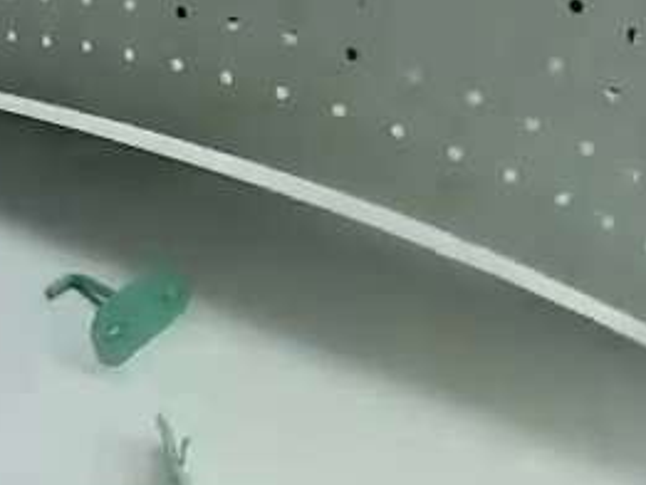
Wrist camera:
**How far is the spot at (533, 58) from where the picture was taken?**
Around 18.3 cm

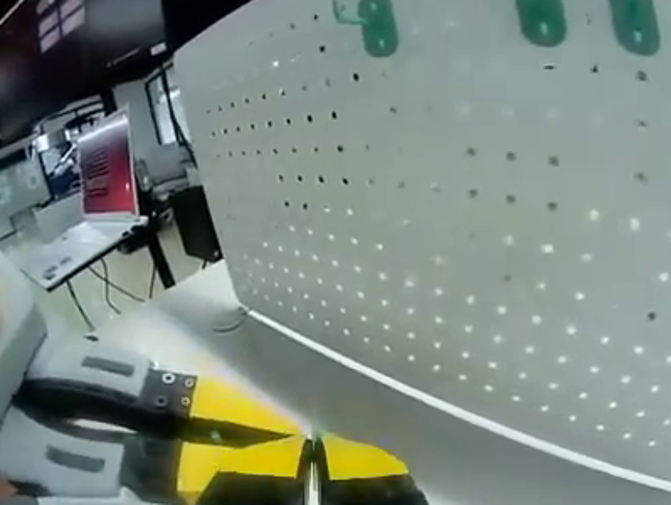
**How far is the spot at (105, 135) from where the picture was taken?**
Around 65.6 cm

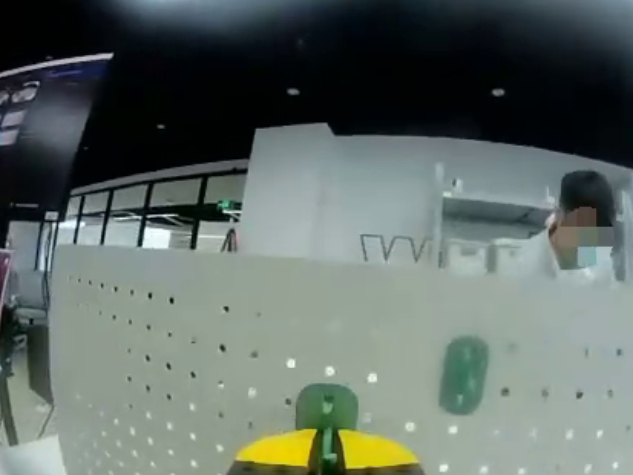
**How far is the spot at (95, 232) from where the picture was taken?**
Around 455.9 cm

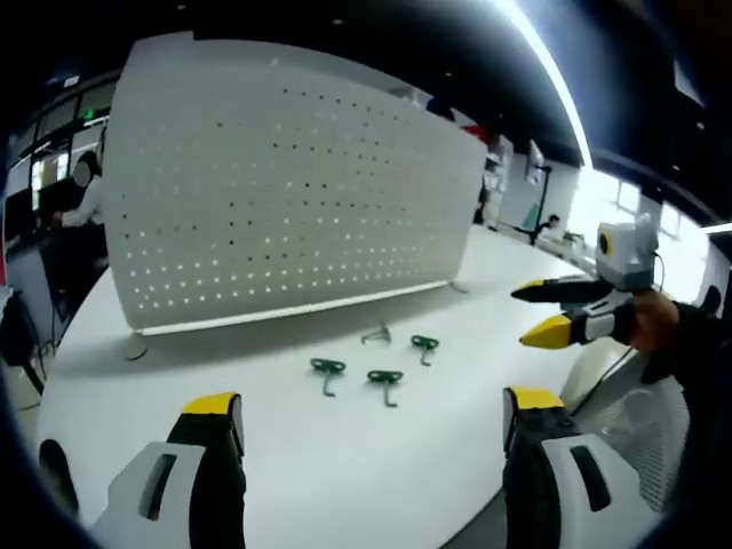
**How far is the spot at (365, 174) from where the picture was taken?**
Around 35.1 cm

